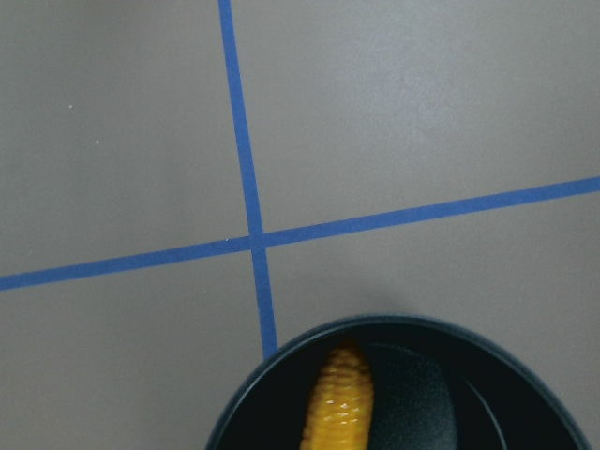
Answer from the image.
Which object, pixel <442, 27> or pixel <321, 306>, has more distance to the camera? pixel <442, 27>
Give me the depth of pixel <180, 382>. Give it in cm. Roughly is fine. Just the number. 28
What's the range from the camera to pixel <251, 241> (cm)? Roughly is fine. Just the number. 30
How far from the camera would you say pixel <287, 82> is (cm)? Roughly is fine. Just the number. 33
